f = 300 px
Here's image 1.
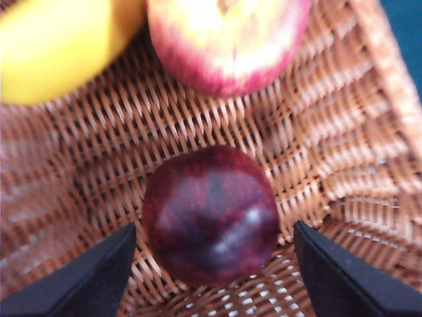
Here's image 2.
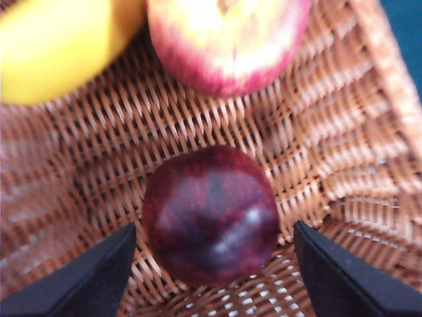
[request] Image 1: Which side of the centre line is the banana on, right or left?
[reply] left
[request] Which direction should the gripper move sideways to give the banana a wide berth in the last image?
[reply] right
